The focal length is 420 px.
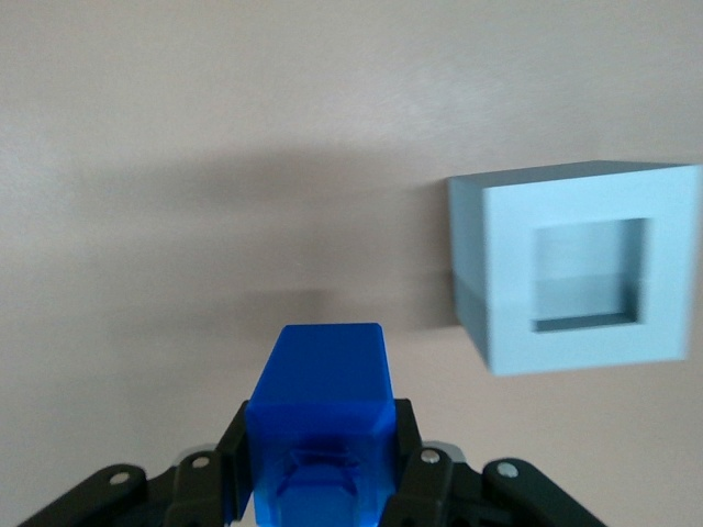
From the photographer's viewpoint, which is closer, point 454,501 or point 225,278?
point 454,501

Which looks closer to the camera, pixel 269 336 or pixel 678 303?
pixel 678 303

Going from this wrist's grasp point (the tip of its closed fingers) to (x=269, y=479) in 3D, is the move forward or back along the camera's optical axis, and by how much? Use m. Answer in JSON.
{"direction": "back", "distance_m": 0.031}

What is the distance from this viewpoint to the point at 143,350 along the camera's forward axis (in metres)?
0.294

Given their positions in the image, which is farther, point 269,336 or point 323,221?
point 269,336

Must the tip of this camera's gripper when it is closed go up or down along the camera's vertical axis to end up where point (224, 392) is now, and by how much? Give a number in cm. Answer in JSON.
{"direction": "down", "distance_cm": 3.9}

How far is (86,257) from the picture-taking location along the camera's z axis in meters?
0.278

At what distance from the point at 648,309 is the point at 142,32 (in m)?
0.310

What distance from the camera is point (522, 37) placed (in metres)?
0.243

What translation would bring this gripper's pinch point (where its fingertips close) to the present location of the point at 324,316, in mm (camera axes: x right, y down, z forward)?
(-12, -18, 132)

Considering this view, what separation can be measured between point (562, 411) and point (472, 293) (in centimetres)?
14.7

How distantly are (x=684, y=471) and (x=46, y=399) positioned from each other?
1.562ft

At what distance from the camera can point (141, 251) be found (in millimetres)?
277

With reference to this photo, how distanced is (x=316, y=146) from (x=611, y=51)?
0.181m

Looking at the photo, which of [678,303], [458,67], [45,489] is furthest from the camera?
[45,489]

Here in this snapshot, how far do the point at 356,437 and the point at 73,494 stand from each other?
0.232 ft

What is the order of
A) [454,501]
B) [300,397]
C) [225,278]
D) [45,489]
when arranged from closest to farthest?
[454,501]
[300,397]
[225,278]
[45,489]

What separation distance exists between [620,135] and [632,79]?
0.032 metres

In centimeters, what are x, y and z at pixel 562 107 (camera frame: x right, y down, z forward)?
(12.4, -9.5, 25.3)

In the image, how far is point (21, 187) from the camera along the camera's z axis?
26.7 cm

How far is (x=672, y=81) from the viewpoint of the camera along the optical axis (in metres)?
0.249

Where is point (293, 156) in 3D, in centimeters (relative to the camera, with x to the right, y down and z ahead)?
(-3.9, -6.7, 26.1)

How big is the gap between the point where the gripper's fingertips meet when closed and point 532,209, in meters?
0.122

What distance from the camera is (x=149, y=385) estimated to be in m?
0.301

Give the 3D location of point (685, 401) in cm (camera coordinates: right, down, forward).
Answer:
(23.7, 9.9, 30.2)

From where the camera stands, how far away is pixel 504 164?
0.262m

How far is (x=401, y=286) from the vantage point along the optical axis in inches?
11.06
